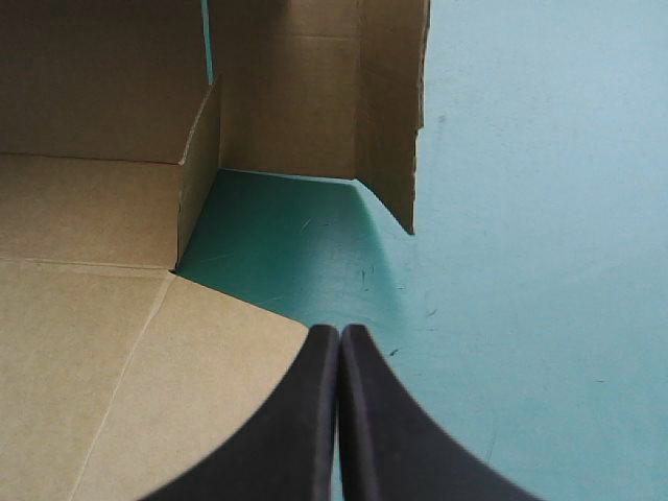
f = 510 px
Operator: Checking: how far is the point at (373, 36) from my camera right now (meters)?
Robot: The depth is 0.29 m.
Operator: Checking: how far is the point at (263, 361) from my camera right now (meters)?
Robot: The depth is 0.27 m.
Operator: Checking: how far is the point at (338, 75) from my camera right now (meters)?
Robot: The depth is 0.32 m.
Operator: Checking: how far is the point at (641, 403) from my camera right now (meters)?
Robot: The depth is 0.25 m.
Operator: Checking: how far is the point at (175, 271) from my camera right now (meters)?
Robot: The depth is 0.32 m.
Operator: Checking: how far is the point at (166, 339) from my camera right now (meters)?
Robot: The depth is 0.28 m.
